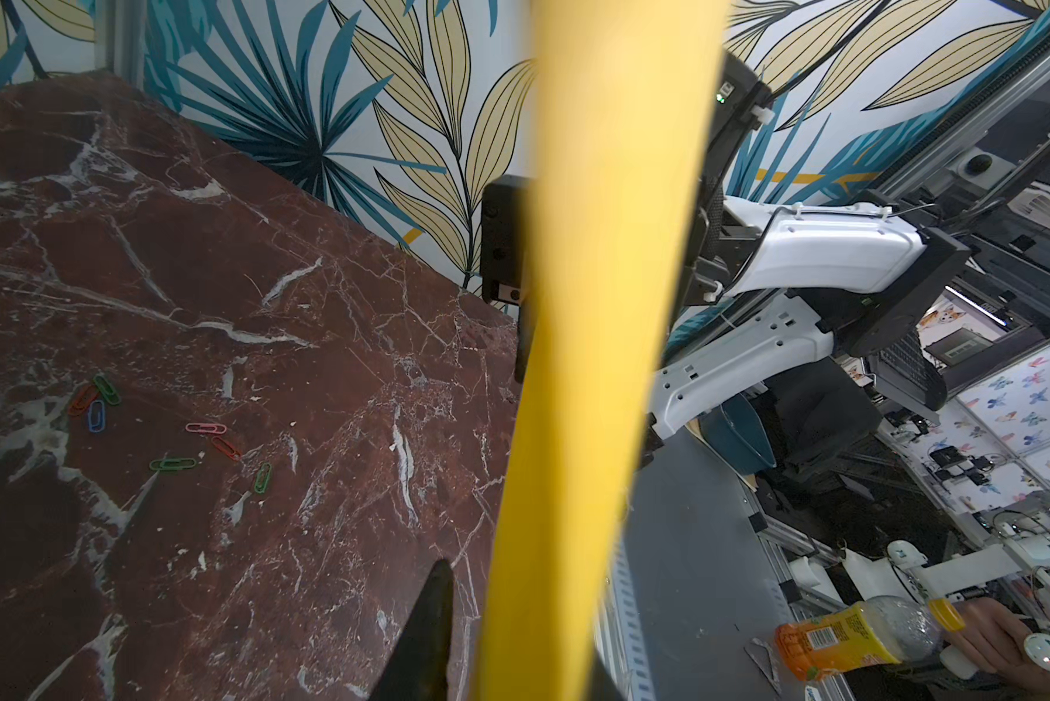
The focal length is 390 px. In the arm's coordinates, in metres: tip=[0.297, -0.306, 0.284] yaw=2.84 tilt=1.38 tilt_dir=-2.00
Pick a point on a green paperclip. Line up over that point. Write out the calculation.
Green paperclip: at (108, 392)
Spot straight below the gripper: below the image
Gap right in the image ≈ -0.187 m
Gap up in the image ≈ 0.176 m
Image right, in the arm's axes = (cos(yaw), sin(yaw)) = (cos(2.84), sin(2.84)) = (-0.955, 0.297)
Image up, in the arm's axes = (-sin(yaw), cos(yaw)) = (-0.297, -0.955)
Move = gap right × image right + gap up × image up = -0.187 × (-0.955, 0.297) + 0.176 × (-0.297, -0.955) = (0.126, -0.224) m
Goal = tip + move = (0.297, -0.306) + (0.126, -0.224) = (0.423, -0.530) m
Distance to move = √(0.126² + (-0.224)²) = 0.257 m
Lined up before moving (within 0.02 m)? 0.257 ≥ 0.02, so no
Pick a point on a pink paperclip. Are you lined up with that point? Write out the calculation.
Pink paperclip: at (209, 428)
Spot straight below the gripper: below the image
Gap right in the image ≈ -0.113 m
Gap up in the image ≈ 0.175 m
Image right, in the arm's axes = (cos(yaw), sin(yaw)) = (cos(2.84), sin(2.84)) = (-0.955, 0.297)
Image up, in the arm's axes = (-sin(yaw), cos(yaw)) = (-0.297, -0.955)
Move = gap right × image right + gap up × image up = -0.113 × (-0.955, 0.297) + 0.175 × (-0.297, -0.955) = (0.056, -0.201) m
Goal = tip + move = (0.297, -0.306) + (0.056, -0.201) = (0.353, -0.507) m
Distance to move = √(0.056² + (-0.201)²) = 0.209 m
Lined up (within 0.02 m)? 0.209 ≥ 0.02, so no
